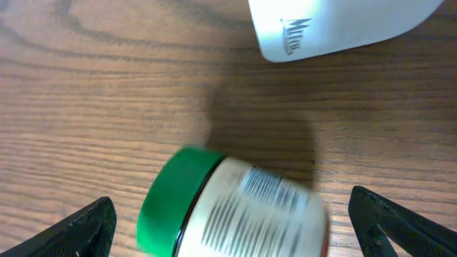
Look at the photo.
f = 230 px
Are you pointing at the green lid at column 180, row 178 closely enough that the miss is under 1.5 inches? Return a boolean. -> True
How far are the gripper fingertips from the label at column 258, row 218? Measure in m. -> 0.013 metres
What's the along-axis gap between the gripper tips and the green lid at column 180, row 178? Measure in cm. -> 1.2 centimetres
